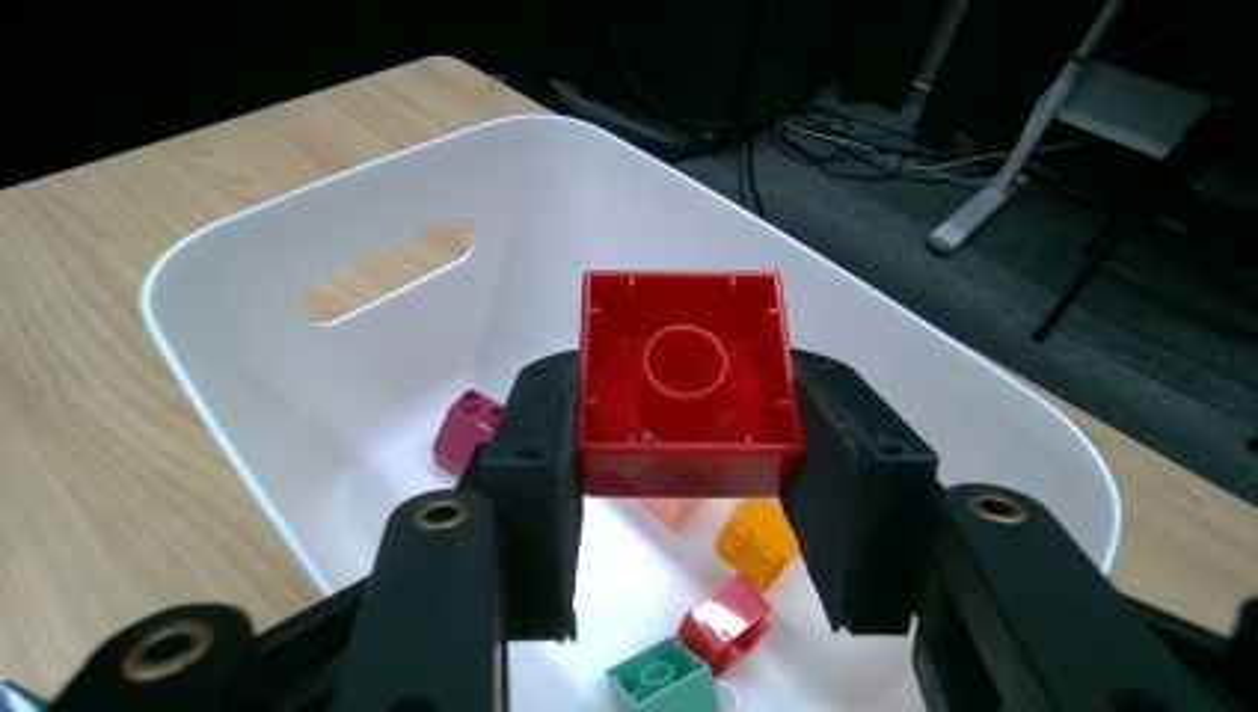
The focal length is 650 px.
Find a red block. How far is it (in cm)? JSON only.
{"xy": [686, 410], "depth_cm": 9.5}
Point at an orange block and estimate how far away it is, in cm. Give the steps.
Position in the image: (758, 544)
Endpoints: (729, 515), (789, 560)
Apparent span = √((789 - 729)² + (560 - 515)²) = 75 px
Actual span ≈ 3.0 cm
Depth = focal length · actual span / apparent span = 650 · 3.0 / 75 = 26.0 cm
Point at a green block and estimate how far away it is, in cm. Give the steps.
Position in the image: (663, 680)
Endpoints: (606, 674), (710, 674)
Apparent span = 710 - 606 = 104 px
Actual span ≈ 3.9 cm
Depth = focal length · actual span / apparent span = 650 · 3.9 / 104 = 24.4 cm
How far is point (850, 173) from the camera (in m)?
1.812
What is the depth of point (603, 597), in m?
0.286
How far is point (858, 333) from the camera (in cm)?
22.9
